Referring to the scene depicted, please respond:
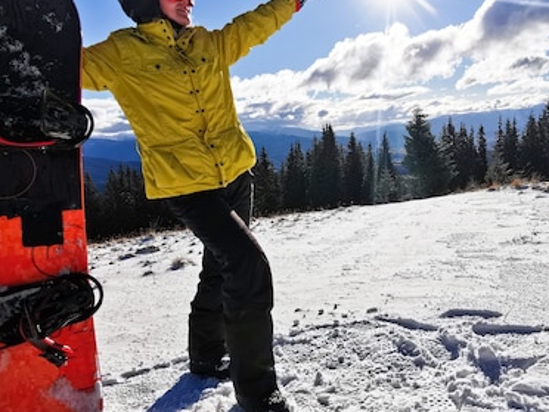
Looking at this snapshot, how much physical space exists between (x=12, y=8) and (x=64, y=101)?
50 centimetres

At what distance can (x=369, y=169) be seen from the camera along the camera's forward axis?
2371 inches

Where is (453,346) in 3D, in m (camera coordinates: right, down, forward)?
(1.00, 0.78, 2.49)

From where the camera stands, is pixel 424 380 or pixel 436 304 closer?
pixel 424 380

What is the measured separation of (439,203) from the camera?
903 cm

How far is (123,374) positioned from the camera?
2919mm

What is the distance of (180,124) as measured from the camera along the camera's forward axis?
95.5 inches

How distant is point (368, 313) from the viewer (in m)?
3.24

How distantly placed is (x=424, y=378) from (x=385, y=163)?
2199 inches

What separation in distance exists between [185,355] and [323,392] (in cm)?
114

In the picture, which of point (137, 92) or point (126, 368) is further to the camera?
point (126, 368)

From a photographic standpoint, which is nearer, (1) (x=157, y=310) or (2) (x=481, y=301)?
(2) (x=481, y=301)

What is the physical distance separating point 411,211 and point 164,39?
670 centimetres

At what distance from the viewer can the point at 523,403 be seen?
183 centimetres

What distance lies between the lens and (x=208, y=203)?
2.37m

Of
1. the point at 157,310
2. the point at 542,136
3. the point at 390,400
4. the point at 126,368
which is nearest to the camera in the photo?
the point at 390,400

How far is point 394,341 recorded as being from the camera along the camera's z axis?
267 cm

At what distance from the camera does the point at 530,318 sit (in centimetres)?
267

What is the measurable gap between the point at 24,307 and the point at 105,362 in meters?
1.34

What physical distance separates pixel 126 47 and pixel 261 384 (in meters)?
1.78

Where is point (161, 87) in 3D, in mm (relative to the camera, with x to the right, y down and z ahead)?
(-558, -598, 2407)

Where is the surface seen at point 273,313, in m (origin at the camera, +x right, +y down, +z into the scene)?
(0.01, 0.83, 3.62)

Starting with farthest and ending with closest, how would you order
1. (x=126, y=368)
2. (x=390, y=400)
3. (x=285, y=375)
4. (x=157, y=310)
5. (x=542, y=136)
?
1. (x=542, y=136)
2. (x=157, y=310)
3. (x=126, y=368)
4. (x=285, y=375)
5. (x=390, y=400)
